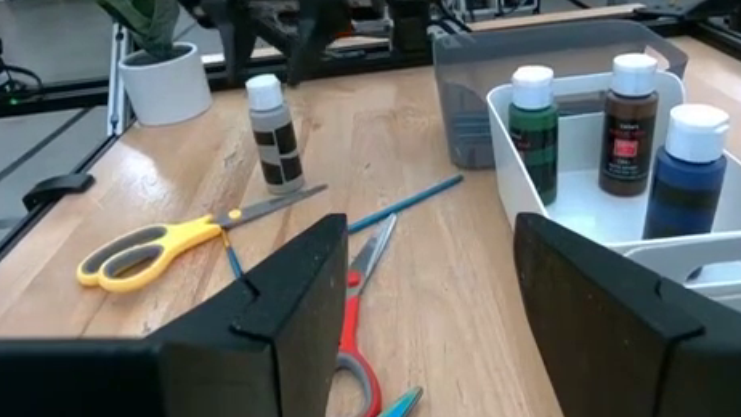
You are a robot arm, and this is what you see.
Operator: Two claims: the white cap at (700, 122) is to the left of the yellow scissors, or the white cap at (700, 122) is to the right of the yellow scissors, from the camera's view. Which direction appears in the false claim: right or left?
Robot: left
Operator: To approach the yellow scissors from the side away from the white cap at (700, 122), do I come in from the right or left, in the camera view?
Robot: left
